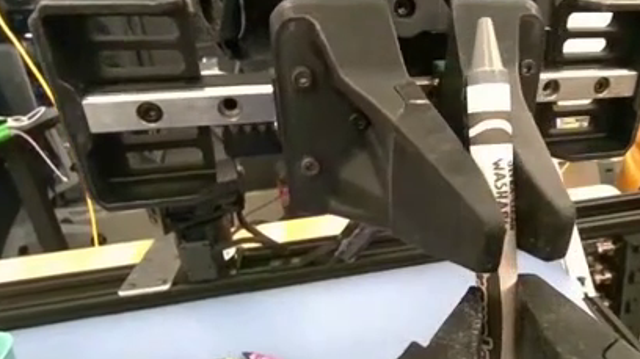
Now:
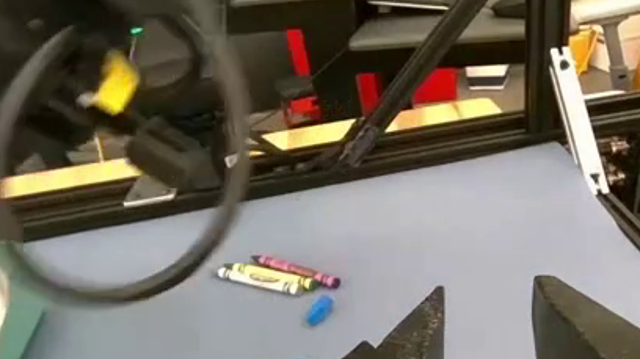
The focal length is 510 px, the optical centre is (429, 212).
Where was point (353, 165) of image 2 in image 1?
[348, 261]
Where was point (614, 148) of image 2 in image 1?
[600, 248]
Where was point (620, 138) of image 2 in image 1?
[606, 239]
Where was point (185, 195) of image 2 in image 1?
[180, 286]
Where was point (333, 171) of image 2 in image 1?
[328, 266]
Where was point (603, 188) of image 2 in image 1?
[589, 291]
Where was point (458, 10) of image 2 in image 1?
hidden
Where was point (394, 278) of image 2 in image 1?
out of view
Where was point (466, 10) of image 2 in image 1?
hidden
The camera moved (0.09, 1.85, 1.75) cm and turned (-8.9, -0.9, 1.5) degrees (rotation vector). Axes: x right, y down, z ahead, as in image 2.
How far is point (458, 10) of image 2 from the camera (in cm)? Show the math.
In image 1: hidden, so can't triangulate
Depth by eye ≈ 48.9 cm
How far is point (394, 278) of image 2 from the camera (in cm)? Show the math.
In image 1: out of view, so can't triangulate
Depth by eye ≈ 40.0 cm
